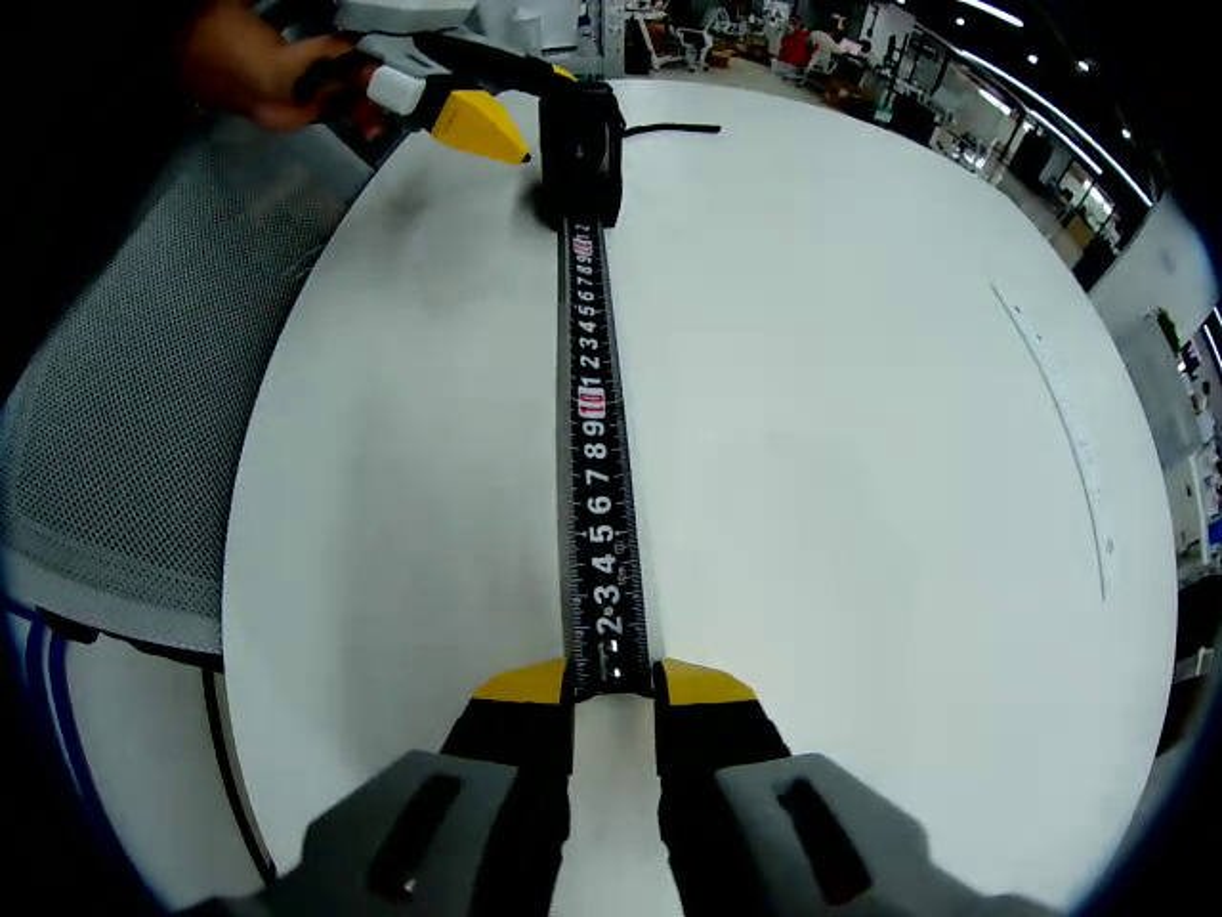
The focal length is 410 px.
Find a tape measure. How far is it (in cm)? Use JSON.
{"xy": [608, 640], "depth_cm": 10.9}
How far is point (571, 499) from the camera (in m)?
0.128
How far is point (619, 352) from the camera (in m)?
0.168
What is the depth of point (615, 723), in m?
0.115
